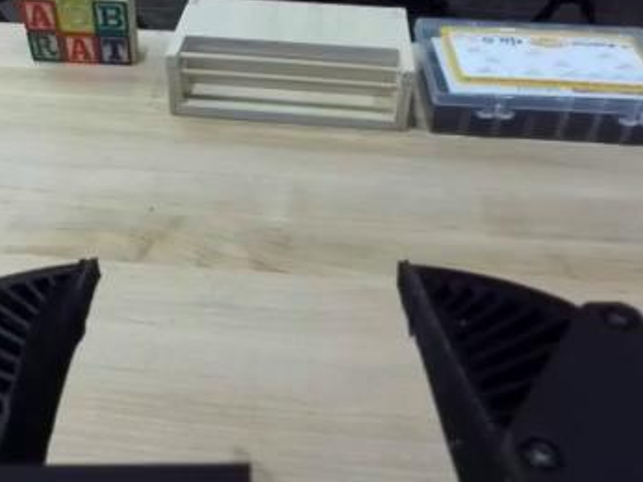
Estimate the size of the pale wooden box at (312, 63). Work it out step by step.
Real size ≈ 18.0 cm
Endpoints: (167, 54), (413, 70)
Size in pixels = √((413 − 167)² + (70 − 54)²) = 247 px
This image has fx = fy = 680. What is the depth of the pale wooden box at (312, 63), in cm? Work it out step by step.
Depth = focal length × real size ÷ size in pixels = 680 × 18.0 ÷ 247 = 49.6 cm
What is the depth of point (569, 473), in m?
0.103
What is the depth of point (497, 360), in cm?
13.7
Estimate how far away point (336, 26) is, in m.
0.539
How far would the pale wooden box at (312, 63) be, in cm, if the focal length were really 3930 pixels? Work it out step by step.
Depth = focal length × real size ÷ size in pixels = 3930 × 18.0 ÷ 247 = 286.4 cm
